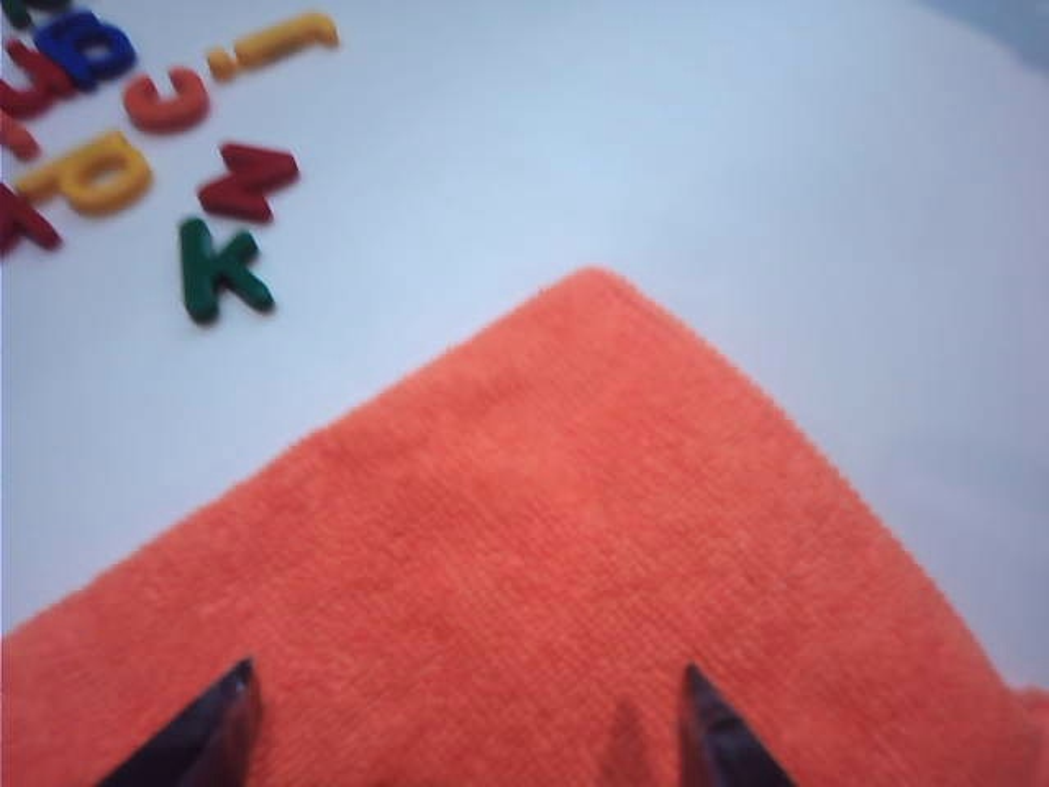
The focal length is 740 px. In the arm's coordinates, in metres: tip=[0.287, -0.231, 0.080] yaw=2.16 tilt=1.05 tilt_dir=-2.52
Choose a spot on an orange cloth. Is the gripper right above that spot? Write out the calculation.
Orange cloth: pixel (471, 586)
Going straight down, the gripper lands at: (490, 732)
Offset right in the picture ≈ -0.005 m
Offset up in the picture ≈ 0.025 m
Picture right, in the arm's axes = (cos(yaw), sin(yaw)) = (cos(2.16), sin(2.16)) = (-0.556, 0.831)
Picture up, in the arm's axes = (-sin(yaw), cos(yaw)) = (-0.831, -0.556)
Move = offset right × picture right + offset up × picture up = -0.005 × (-0.556, 0.831) + 0.025 × (-0.831, -0.556) = (-0.018, -0.018) m
New position = tip + move = (0.287, -0.231) + (-0.018, -0.018) = (0.269, -0.249) m
Length of the move = √((-0.018)² + (-0.018)²) = 0.025 m
Lined up (within 0.02 m)? 0.025 ≥ 0.02, so no
